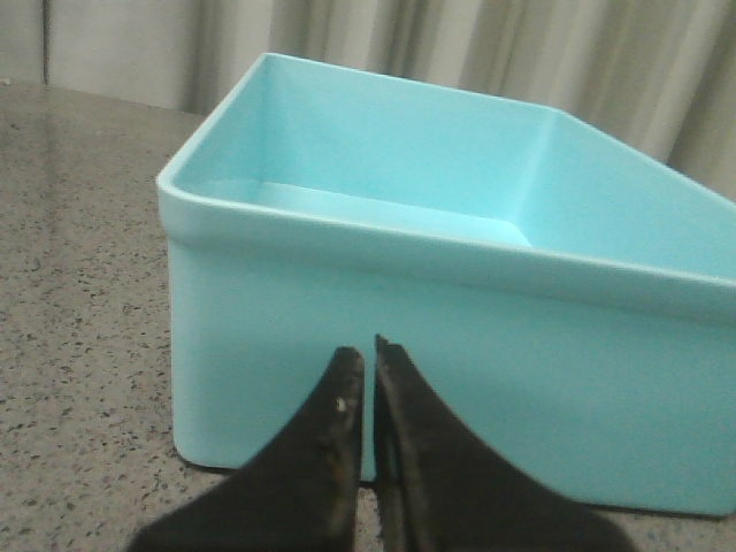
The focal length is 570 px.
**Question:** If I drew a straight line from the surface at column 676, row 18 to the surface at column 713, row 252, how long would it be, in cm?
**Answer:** It comes to 46.7cm.

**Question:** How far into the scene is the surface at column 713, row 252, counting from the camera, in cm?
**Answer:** Depth: 26.5cm.

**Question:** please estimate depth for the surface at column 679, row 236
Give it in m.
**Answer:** Around 0.288m.

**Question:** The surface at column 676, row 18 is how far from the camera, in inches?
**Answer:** I'd say 24.3in.

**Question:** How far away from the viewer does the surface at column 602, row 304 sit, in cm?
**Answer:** 16.3cm or so.

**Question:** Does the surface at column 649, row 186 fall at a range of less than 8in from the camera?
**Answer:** no

